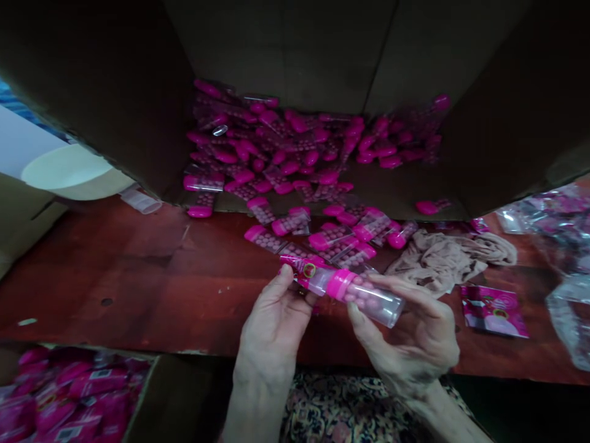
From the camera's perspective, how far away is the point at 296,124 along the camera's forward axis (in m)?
0.384

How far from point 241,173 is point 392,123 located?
13.99 inches

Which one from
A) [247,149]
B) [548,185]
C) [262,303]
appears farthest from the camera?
[247,149]

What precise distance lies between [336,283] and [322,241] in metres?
0.106

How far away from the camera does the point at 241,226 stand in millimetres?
356

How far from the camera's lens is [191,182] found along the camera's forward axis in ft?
1.184

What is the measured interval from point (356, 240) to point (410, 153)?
305mm

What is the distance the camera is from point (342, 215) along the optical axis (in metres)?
0.334

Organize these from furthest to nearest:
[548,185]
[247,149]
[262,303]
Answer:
[247,149] → [548,185] → [262,303]

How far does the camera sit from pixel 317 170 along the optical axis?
1.325 ft

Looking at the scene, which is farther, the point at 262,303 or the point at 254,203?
the point at 254,203

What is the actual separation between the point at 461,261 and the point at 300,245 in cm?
24.3

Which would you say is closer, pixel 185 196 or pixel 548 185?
pixel 548 185

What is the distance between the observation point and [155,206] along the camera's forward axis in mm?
373

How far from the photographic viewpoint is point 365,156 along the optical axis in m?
0.412

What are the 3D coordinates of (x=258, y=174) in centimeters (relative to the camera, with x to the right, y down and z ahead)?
(-7.5, -12.7, 39.8)

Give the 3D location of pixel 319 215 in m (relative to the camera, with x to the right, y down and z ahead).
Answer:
(0.046, -0.016, 0.357)

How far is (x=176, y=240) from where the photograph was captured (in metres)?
0.341

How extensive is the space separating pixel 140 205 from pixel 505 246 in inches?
24.68

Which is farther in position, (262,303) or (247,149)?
(247,149)

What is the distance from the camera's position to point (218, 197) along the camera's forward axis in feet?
1.235

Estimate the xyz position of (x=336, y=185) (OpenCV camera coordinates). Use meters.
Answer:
(0.081, -0.091, 0.369)

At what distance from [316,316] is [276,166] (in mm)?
348
